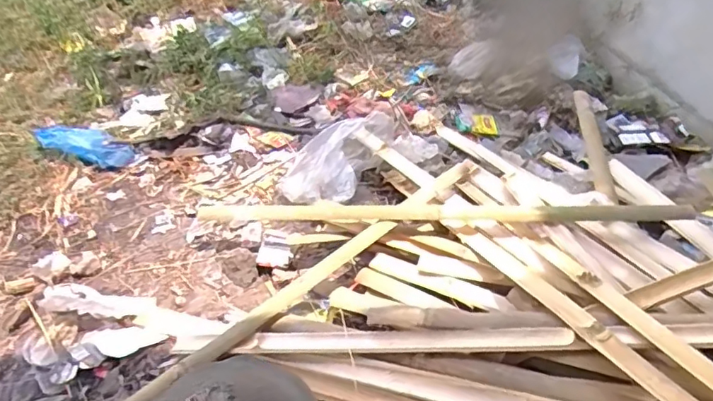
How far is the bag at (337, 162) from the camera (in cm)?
128.1
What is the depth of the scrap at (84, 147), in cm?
134.5
